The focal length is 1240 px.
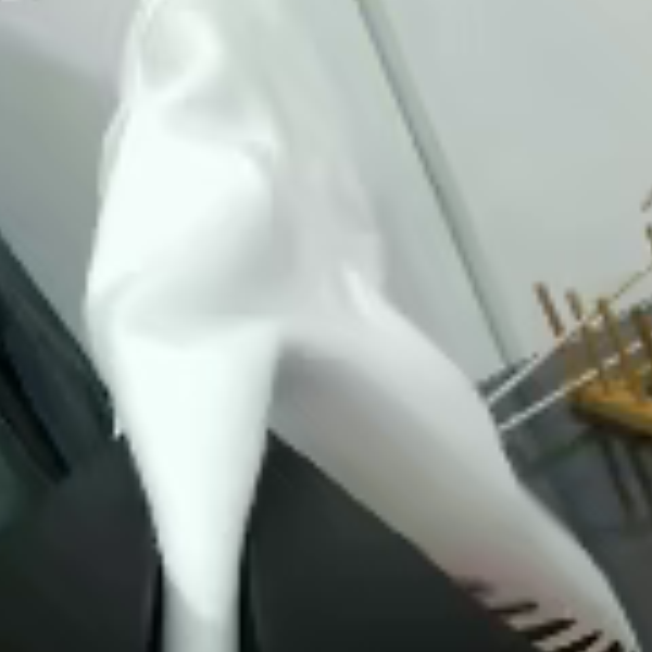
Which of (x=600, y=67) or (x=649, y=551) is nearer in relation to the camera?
(x=649, y=551)

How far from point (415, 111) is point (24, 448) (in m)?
0.49

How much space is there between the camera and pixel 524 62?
1.21 metres

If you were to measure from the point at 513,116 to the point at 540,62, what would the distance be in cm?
5.6

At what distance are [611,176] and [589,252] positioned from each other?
7.8cm

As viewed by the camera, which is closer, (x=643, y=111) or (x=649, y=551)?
(x=649, y=551)

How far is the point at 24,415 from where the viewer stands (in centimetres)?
114.1

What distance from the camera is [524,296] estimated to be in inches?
50.45

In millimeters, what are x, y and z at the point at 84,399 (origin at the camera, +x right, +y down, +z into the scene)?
(-226, 69, 1153)

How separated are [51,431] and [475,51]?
54.0 centimetres

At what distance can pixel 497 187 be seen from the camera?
1246 mm

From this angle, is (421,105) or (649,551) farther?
(421,105)

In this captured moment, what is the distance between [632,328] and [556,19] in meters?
0.30

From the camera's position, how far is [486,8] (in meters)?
1.19

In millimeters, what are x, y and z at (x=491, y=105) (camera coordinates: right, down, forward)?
(159, -213, 1221)

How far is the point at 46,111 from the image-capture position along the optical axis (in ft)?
3.69

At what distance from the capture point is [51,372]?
44.67 inches

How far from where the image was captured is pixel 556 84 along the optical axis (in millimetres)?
1216

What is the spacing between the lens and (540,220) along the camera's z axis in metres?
1.26

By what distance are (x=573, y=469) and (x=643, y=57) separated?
0.46 meters

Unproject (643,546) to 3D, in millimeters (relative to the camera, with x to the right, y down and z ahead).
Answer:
(201, 140, 825)
